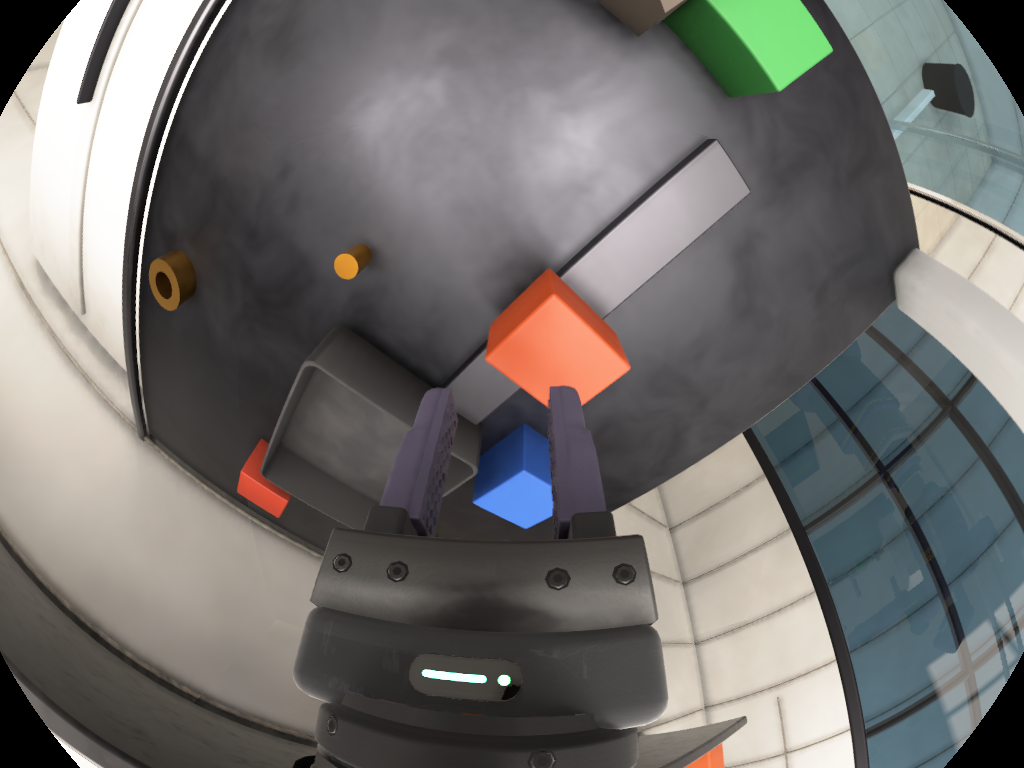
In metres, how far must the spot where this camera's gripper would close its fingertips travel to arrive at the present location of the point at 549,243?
0.111

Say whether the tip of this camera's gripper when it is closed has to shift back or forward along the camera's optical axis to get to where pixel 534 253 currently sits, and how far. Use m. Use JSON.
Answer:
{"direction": "forward", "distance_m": 0.065}

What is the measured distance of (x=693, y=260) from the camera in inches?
7.50

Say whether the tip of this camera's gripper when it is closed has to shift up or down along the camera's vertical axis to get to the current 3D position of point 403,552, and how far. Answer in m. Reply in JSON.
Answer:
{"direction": "down", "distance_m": 0.027}

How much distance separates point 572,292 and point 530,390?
58 mm

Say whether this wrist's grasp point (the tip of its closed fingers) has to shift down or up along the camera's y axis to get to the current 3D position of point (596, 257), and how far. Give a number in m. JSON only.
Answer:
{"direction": "up", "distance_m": 0.079}

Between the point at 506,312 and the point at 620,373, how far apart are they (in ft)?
0.234

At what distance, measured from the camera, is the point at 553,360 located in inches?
6.85

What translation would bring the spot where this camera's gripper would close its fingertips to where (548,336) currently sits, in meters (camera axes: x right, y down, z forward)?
(0.021, -0.030, 0.036)

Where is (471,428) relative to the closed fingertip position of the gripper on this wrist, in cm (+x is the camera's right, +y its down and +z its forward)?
(-2.6, 2.6, 12.7)

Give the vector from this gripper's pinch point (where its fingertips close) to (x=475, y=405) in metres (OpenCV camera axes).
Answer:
(-0.023, 0.008, 0.121)

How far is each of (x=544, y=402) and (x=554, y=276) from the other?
0.224 feet

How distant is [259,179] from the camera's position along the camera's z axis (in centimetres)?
15.9

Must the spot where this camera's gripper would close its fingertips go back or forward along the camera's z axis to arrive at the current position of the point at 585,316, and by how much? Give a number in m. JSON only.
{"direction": "forward", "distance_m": 0.039}

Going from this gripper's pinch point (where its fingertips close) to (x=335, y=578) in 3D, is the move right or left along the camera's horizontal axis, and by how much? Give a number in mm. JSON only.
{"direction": "left", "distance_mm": 32}

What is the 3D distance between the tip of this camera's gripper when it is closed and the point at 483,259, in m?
0.107

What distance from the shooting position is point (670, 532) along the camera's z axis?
1.492m

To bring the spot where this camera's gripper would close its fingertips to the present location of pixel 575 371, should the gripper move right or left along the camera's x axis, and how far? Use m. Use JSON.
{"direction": "right", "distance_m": 0.037}

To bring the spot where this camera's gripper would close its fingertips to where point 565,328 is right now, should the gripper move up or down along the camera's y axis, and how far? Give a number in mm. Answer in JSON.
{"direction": "up", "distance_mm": 34}

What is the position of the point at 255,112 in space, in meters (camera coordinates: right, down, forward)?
(-0.164, -0.173, 0.130)
